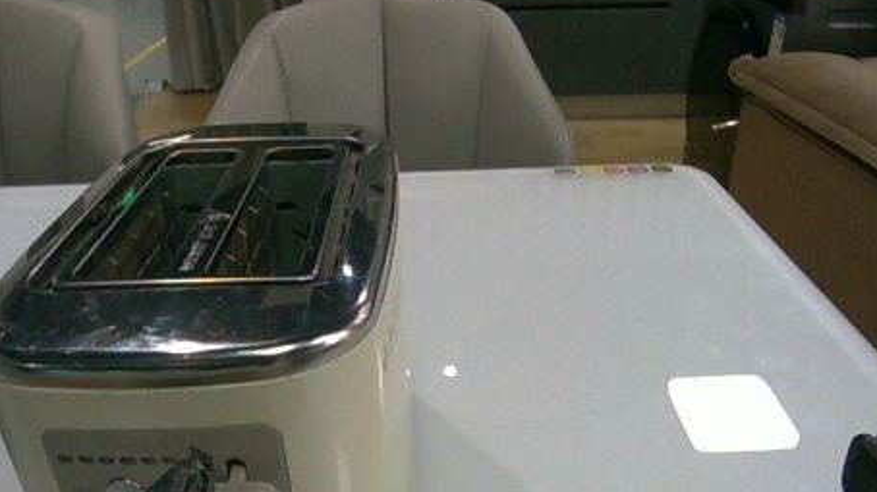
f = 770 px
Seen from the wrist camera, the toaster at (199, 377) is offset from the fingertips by 8.5cm to the left.
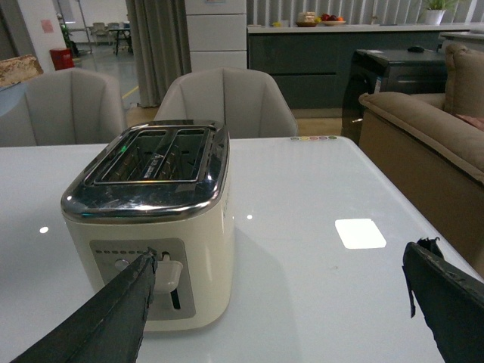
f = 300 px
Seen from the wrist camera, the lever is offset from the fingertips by 7.0cm to the left.
